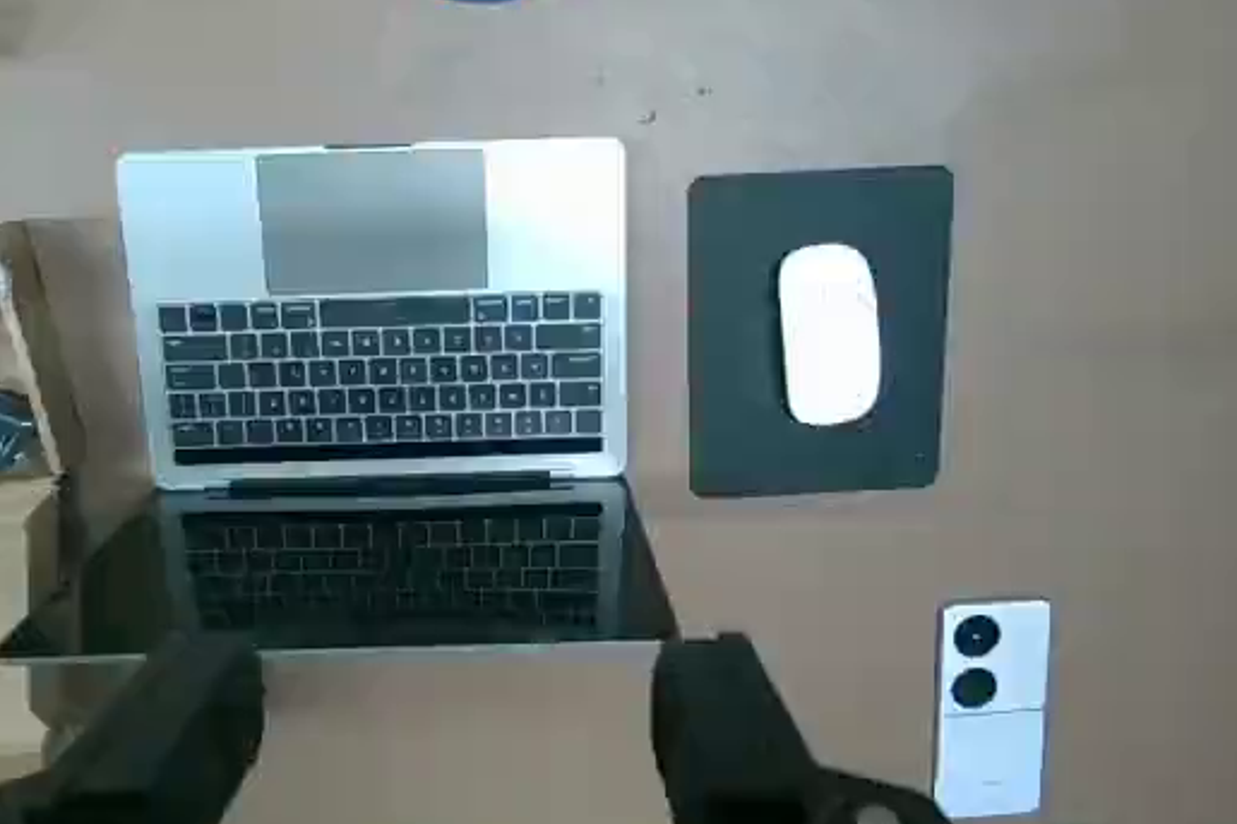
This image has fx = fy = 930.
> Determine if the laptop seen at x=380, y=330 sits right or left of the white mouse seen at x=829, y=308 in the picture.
left
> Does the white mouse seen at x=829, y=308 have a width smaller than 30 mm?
no
